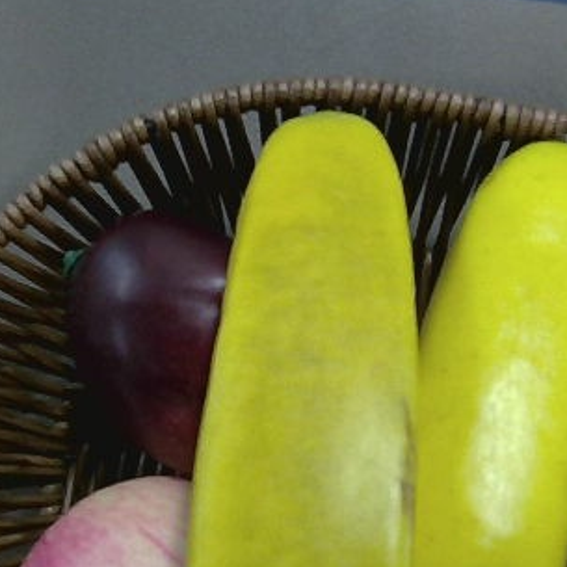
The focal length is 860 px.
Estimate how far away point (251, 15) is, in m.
0.258
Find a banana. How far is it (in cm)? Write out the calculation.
Location: (302, 478)
Opposite edges: (196, 458), (411, 470)
Size in the image = sqrt((411 - 196)^2 + (470 - 458)^2) = 215 px
True size: about 3.7 cm
Depth = focal length * true size / size in the image = 860 * 3.7 / 215 = 14.8 cm
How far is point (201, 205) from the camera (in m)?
0.233
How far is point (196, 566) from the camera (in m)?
0.148
